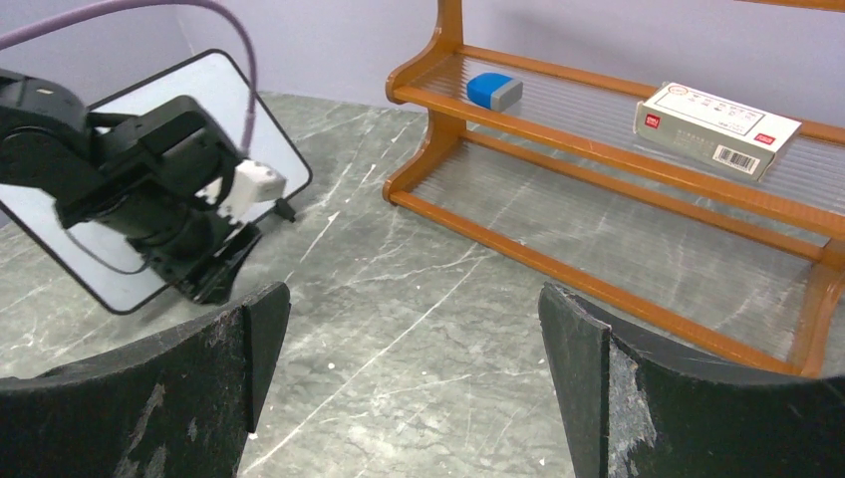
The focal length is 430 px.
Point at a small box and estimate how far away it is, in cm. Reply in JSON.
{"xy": [719, 131], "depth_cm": 35.5}
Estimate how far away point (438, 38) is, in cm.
54.5
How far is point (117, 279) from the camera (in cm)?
48.6
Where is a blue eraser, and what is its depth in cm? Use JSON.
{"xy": [494, 90], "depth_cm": 46.0}
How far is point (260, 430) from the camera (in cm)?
41.0
